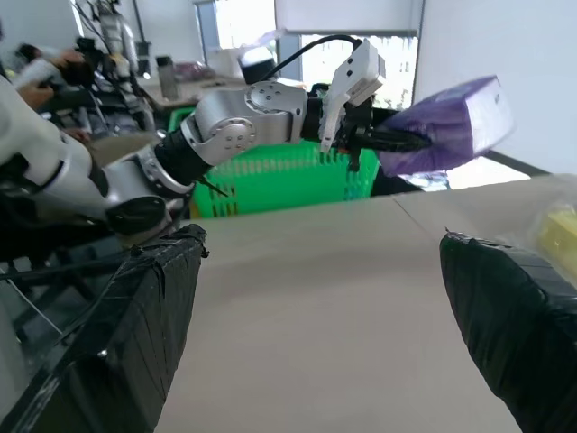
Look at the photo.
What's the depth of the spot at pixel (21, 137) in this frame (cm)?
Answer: approx. 28 cm
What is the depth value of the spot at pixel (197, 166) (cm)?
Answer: approx. 39 cm
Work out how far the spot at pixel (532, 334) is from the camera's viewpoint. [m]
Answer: approx. 0.06 m
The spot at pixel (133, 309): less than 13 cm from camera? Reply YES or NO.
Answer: YES
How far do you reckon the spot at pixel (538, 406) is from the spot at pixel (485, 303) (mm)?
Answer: approx. 21 mm
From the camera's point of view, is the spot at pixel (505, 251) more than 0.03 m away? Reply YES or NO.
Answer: YES
